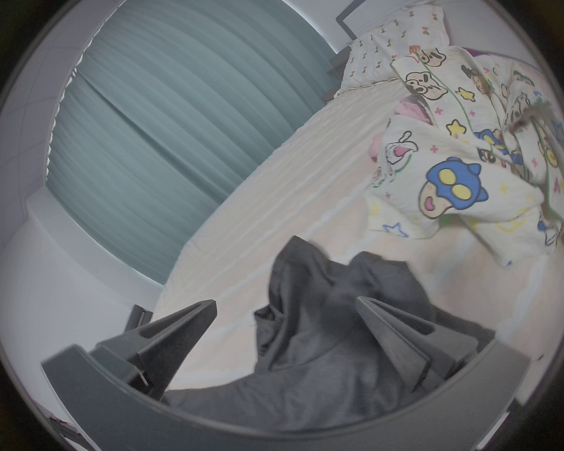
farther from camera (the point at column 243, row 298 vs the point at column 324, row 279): point at column 243, row 298
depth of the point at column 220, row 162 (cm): 114.9
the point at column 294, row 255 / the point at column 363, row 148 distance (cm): 25.0
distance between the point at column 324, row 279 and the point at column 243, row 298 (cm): 15.4
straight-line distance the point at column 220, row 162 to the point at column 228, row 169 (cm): 9.4
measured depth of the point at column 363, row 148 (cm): 25.7
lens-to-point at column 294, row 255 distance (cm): 17.9
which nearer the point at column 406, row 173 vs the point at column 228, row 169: point at column 406, row 173
